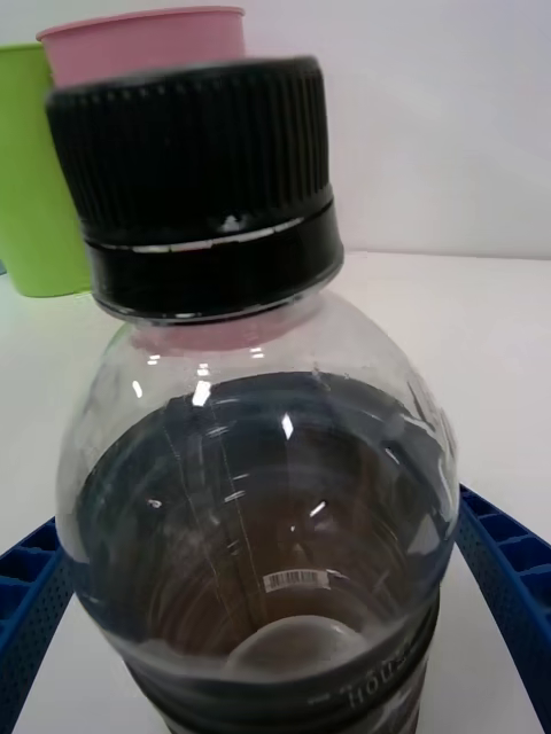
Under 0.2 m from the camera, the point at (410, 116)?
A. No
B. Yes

A

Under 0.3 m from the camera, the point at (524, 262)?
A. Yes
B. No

B

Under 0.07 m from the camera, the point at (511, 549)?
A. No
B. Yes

A

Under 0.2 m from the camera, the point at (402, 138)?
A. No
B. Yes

A

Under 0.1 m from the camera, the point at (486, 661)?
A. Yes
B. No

B

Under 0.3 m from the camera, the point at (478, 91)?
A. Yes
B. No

B

